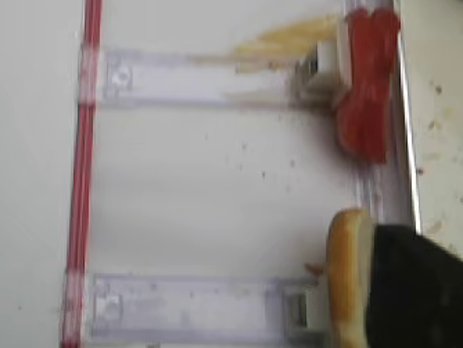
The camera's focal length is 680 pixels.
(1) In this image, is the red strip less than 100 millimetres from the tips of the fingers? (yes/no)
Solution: No
